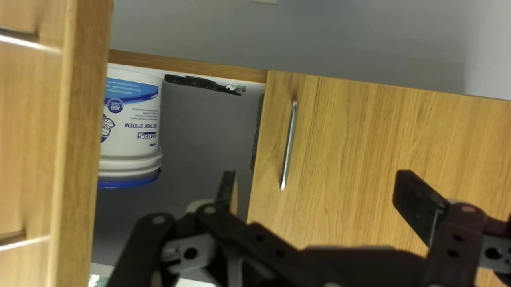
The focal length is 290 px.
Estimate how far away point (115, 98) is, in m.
0.453
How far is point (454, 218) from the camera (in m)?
0.108
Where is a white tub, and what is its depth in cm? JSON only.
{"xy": [131, 118], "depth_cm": 47.1}
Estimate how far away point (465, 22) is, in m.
0.662
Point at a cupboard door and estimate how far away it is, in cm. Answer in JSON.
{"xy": [359, 151], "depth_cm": 34.1}
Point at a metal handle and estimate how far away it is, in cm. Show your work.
Position in the image: (289, 144)
Endpoints: (282, 190), (296, 99)
Apparent size = sqrt((296 - 282)^2 + (190 - 99)^2) = 92 px
Real size: about 10.5 cm
Depth = focal length * real size / apparent size = 290 * 10.5 / 92 = 33.1 cm
